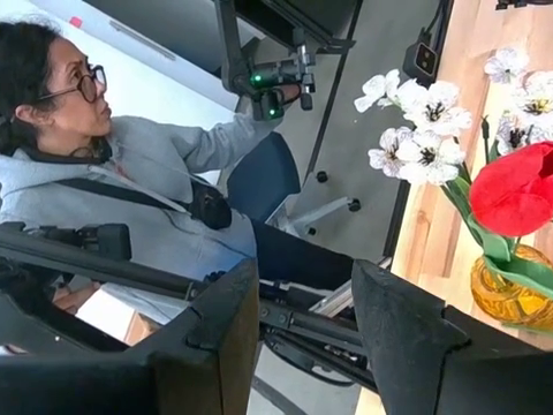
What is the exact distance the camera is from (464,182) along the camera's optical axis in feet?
0.802

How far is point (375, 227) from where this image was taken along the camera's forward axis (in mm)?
1704

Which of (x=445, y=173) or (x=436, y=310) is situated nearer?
(x=436, y=310)

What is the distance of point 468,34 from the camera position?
0.579 metres

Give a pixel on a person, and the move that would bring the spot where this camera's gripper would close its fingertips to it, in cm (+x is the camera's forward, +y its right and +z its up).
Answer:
(107, 178), offset (50.7, -29.1, 6.7)

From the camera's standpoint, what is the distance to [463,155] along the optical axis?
19.6cm

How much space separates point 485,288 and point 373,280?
0.302 meters

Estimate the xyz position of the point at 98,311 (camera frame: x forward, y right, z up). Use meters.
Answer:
(2.398, -1.152, -0.675)

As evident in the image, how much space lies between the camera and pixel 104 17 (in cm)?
291.8

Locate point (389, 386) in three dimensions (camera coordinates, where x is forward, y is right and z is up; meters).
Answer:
(0.079, 0.024, -0.038)

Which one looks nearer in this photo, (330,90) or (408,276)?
(408,276)

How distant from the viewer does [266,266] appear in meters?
0.877

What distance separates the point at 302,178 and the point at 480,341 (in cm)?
232.0

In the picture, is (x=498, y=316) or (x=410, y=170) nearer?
(x=410, y=170)

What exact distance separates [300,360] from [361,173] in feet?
4.629

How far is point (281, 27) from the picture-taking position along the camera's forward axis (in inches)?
114.23

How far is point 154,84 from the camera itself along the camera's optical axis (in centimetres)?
306.0

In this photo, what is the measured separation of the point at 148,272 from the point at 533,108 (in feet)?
1.061
